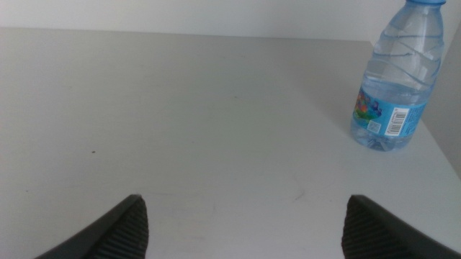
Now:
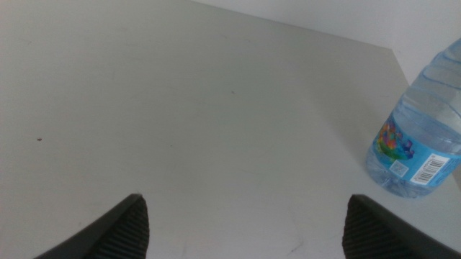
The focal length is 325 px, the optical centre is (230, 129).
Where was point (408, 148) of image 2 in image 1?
[376, 108]
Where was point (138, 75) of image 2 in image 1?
[157, 96]
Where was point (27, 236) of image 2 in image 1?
[99, 214]
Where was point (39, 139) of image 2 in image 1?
[93, 152]
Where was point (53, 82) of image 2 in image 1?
[93, 111]
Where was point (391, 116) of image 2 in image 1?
[361, 88]
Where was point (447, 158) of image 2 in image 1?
[407, 109]
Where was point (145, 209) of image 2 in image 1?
on the gripper
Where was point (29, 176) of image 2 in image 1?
[91, 176]
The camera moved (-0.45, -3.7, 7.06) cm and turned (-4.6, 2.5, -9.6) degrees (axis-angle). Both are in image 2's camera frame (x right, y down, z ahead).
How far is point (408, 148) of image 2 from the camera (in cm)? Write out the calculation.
Match in image 1: (376, 108)
Lens distortion: small
Without the rotation = (376, 108) rotated by (4.6, -2.5, 9.6) degrees = (364, 106)
Disparity in x = 364 - 408 = -44 px
Pixels from centre = 364 - 230 = 134 px
Depth = (focal length * move right - pixels from centre * move ahead) / disparity = (325 * (-0.45) - 134 * 7.06) / (-44) = (-146.25 - 946.04) / (-44) = -1092.29 / (-44) = 24.8 cm
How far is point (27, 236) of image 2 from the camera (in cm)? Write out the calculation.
Match in image 1: (99, 214)
Lens distortion: small
Without the rotation = (99, 214) rotated by (4.6, -2.5, 9.6) degrees = (74, 164)
Disparity in y = 164 - 236 = -72 px
Pixels from centre = 164 - 129 = 35 px
Depth = (focal length * move down - pixels from centre * move ahead) / disparity = (325 * (-3.7) - 35 * 7.06) / (-72) = (-1202.5 - 247.1) / (-72) = -1449.6 / (-72) = 20.1 cm
